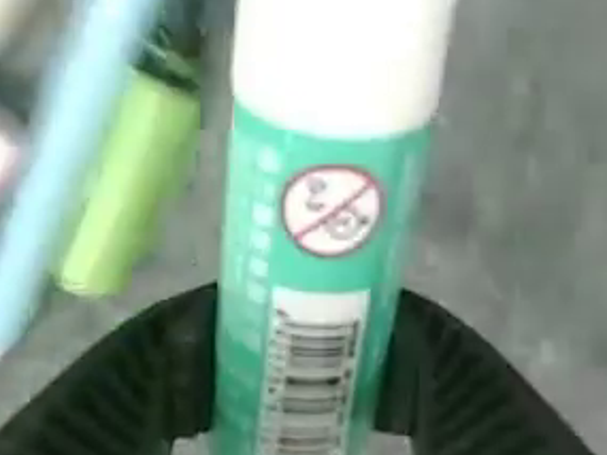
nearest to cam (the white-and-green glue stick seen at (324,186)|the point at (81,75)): the white-and-green glue stick seen at (324,186)
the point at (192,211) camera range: 7.3 inches
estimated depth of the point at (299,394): 4.5 inches
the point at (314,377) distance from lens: 4.5 inches
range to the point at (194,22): 6.7 inches
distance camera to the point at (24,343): 7.7 inches
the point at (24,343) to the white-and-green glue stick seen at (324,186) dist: 4.5 inches
